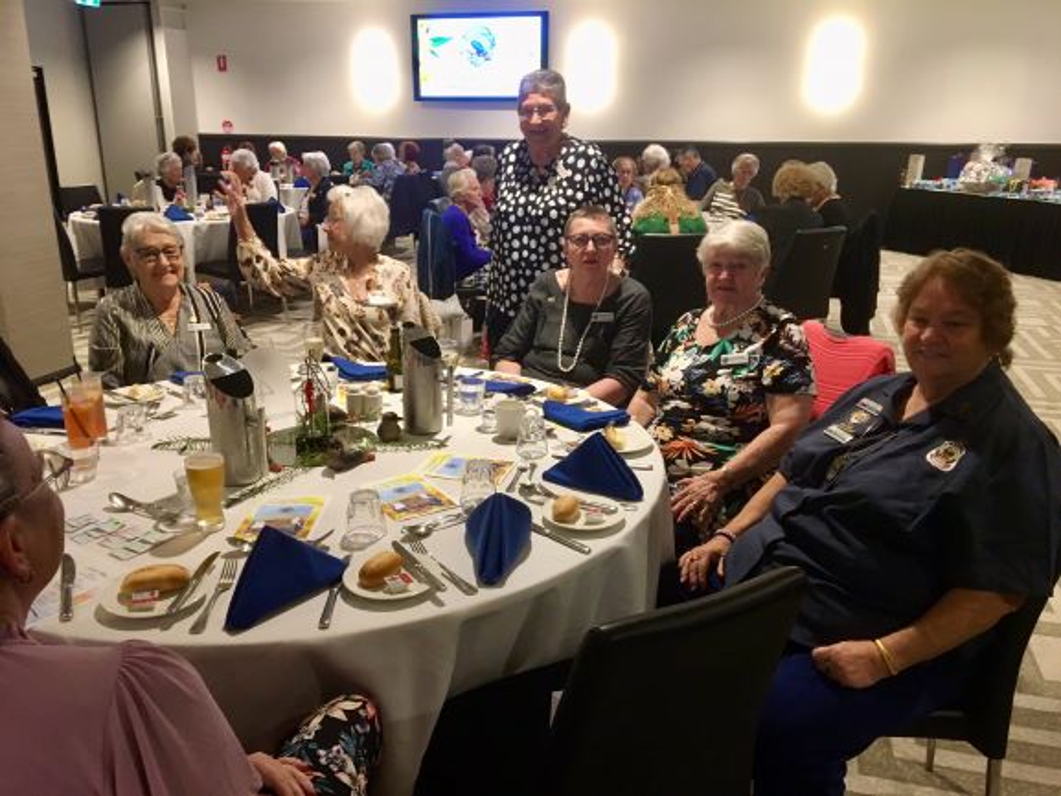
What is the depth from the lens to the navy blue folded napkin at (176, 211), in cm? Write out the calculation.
Opposite edges: (163, 215), (191, 212)
Physical span across the view: about 22.8 cm
Apparent span = sqrt((191 - 163)^2 + (215 - 212)^2) = 28 px
Focal length: about 800 px
Distance from the camera = focal length * physical span / apparent span = 800 * 22.8 / 28 = 651.4 cm
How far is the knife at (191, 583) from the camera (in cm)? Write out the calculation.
Opposite edges: (217, 550), (170, 614)
Physical span across the view: about 14.0 cm
Apparent span = sqrt((217 - 170)^2 + (614 - 550)^2) = 79 px
Distance from the camera = focal length * physical span / apparent span = 800 * 14.0 / 79 = 141.8 cm
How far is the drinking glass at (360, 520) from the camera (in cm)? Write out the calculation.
Opposite edges: (371, 488), (360, 551)
Physical span across the view: about 13.1 cm
Apparent span = sqrt((371 - 360)^2 + (551 - 488)^2) = 64 px
Distance from the camera = focal length * physical span / apparent span = 800 * 13.1 / 64 = 163.8 cm
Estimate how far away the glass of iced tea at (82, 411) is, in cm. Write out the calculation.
Opposite edges: (81, 376), (89, 448)
Physical span across the view: about 17.5 cm
Apparent span = sqrt((89 - 81)^2 + (448 - 376)^2) = 72 px
Distance from the camera = focal length * physical span / apparent span = 800 * 17.5 / 72 = 194.4 cm
